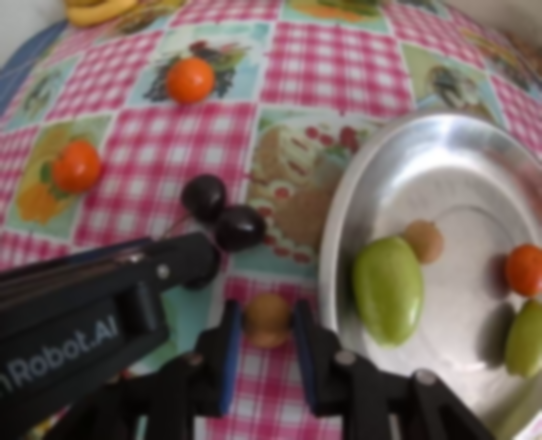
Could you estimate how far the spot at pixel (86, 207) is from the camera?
Approximately 6.6 inches
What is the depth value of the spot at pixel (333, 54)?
Approximately 7.9 inches
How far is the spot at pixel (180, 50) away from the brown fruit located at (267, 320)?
Approximately 9.8 inches
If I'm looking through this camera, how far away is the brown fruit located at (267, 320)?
Approximately 4.6 inches
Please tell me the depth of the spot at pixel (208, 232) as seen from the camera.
Approximately 6.2 inches
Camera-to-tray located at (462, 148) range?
Approximately 6.1 inches
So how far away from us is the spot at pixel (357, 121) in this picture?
Approximately 6.9 inches
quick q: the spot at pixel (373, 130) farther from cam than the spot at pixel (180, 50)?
No
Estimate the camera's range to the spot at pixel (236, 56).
Approximately 8.1 inches
